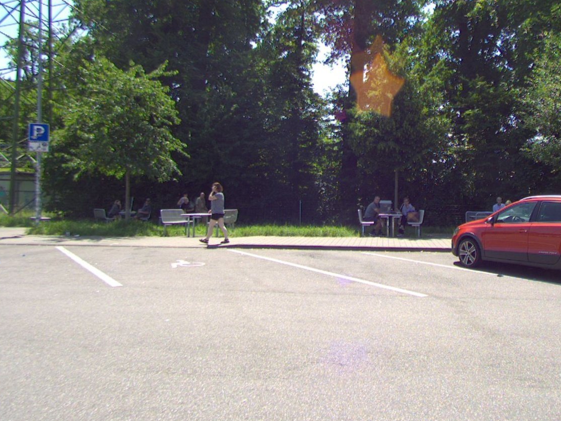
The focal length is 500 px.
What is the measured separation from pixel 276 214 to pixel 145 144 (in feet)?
37.0

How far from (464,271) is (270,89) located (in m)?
19.4

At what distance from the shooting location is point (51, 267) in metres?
10.4

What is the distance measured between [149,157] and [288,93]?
1160 cm

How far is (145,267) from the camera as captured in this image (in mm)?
10243

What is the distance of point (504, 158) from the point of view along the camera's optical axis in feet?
75.6

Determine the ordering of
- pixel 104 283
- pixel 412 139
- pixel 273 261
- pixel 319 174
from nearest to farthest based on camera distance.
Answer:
pixel 104 283 < pixel 273 261 < pixel 412 139 < pixel 319 174

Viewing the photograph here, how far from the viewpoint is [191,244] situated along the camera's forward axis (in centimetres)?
1415

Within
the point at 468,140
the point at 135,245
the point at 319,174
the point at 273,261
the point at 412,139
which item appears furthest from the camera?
the point at 319,174

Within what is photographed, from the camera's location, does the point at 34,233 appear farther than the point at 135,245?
Yes

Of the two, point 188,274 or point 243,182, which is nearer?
point 188,274

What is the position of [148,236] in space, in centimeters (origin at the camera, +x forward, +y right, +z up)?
(1683, -423, -78)

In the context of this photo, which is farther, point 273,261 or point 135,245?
point 135,245

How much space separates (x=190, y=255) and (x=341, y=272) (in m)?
4.11

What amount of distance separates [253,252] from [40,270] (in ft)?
14.8

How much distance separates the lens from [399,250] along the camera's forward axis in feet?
41.1

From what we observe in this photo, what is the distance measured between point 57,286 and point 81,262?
3.02m

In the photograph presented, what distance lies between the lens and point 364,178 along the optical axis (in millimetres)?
25683

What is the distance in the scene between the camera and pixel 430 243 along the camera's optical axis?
13284 mm

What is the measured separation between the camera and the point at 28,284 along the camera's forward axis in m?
8.52

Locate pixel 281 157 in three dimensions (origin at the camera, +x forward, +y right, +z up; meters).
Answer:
(27.73, 0.11, 2.84)

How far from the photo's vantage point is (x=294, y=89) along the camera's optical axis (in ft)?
93.1

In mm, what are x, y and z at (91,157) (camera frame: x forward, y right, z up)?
(17973, -6432, 1781)
